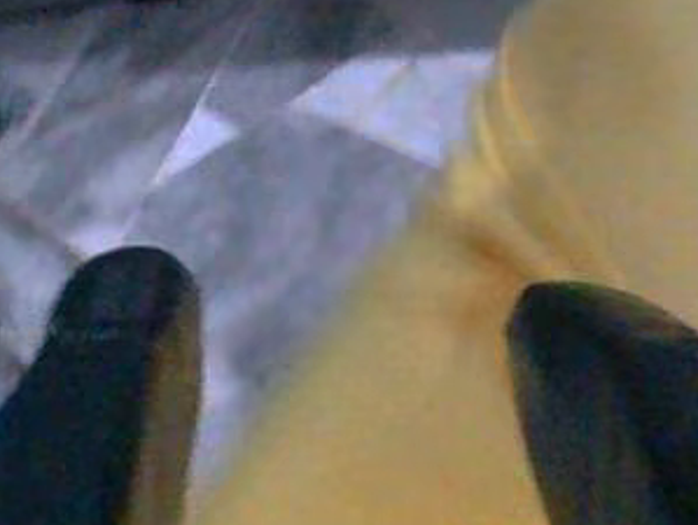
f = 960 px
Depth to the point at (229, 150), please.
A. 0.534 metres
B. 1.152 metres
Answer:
B. 1.152 metres
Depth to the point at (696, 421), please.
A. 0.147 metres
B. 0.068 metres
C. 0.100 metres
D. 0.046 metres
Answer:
B. 0.068 metres
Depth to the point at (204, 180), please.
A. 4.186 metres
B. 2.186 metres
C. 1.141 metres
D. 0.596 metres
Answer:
C. 1.141 metres
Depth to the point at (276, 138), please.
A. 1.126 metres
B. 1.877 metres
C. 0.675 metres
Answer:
A. 1.126 metres
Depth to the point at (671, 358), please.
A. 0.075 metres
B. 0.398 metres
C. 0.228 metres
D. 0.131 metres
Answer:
A. 0.075 metres
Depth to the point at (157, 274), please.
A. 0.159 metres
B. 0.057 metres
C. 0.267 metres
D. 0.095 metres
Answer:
D. 0.095 metres
